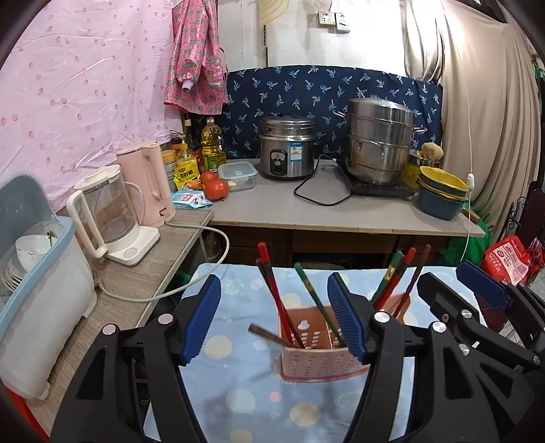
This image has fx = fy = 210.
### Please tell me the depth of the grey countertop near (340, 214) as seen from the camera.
Approximately 643 mm.

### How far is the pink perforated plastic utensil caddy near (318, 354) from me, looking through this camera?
Maybe 196 mm.

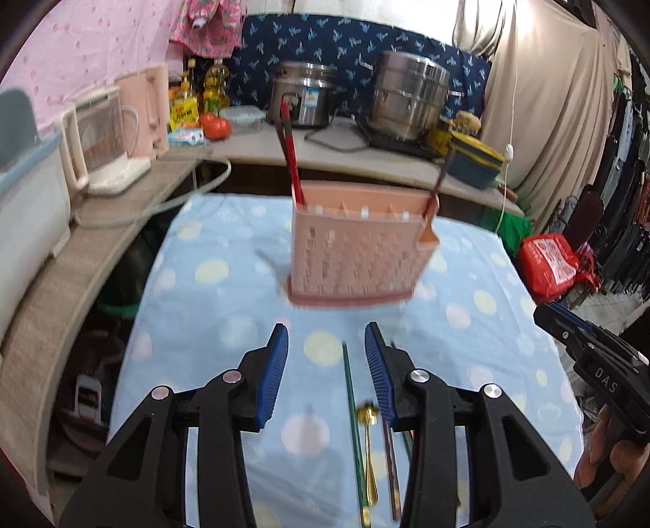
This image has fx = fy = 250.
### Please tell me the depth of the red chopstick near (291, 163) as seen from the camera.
Approximately 246 mm.

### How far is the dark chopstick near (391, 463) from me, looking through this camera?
Maybe 189 mm.

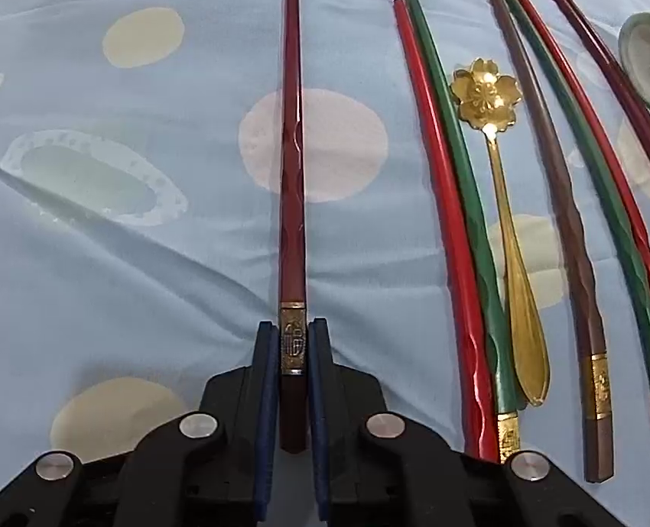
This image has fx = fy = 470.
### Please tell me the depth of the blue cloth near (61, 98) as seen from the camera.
Approximately 149 mm.

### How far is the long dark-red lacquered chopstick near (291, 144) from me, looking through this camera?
Maybe 145 mm.

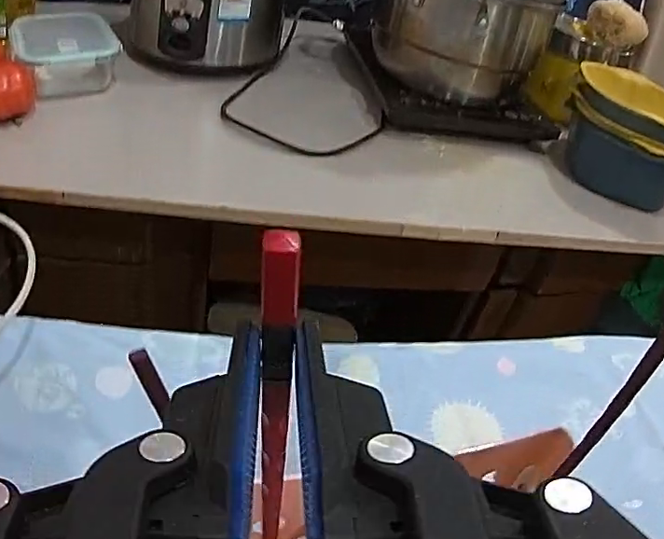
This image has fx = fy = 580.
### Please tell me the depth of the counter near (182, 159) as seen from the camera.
Approximately 612 mm.

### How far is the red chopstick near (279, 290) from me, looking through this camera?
Maybe 114 mm.

